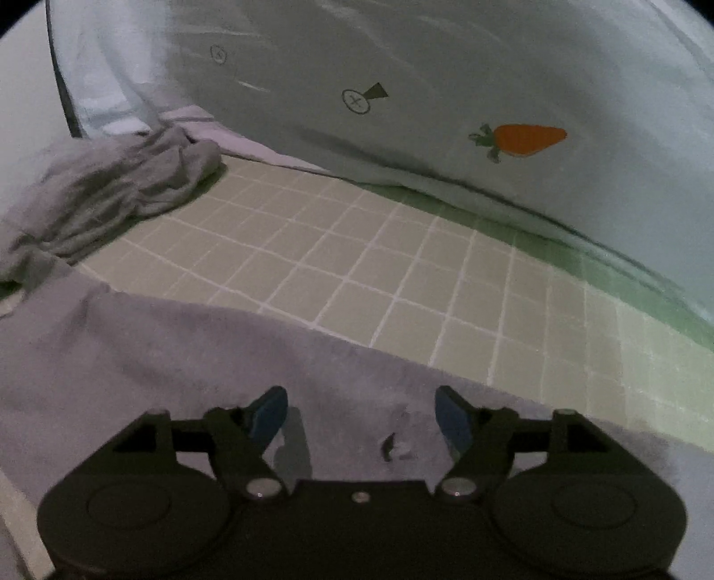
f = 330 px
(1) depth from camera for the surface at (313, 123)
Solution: 28.6 cm.
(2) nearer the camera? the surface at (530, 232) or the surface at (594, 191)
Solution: The surface at (594, 191).
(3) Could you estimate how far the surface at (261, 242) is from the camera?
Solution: 24.4 cm.
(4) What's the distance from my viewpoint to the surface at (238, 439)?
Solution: 7.4 cm.
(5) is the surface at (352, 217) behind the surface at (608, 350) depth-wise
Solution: Yes.
